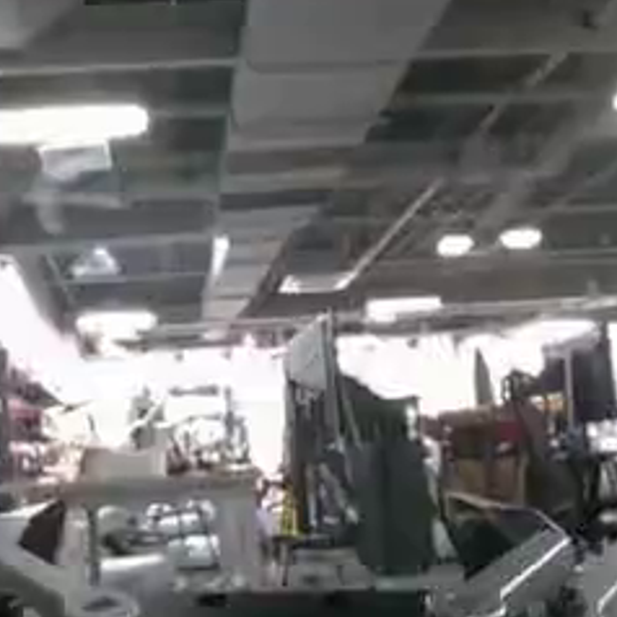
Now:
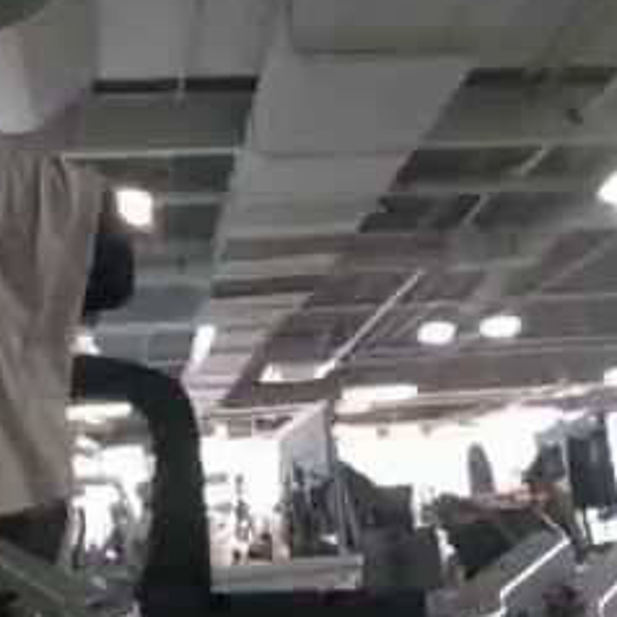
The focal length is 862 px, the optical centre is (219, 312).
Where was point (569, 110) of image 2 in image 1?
[581, 15]
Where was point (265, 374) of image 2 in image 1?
[284, 285]
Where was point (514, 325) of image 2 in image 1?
[534, 237]
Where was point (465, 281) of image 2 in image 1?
[483, 192]
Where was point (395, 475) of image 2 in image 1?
[411, 387]
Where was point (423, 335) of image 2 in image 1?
[442, 247]
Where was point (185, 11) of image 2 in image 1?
out of view
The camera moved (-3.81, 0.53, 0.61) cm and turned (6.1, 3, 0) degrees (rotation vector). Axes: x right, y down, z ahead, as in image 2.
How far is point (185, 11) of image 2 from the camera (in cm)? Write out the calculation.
Match in image 1: out of view, so can't triangulate
Estimated depth ~ 55.4 cm
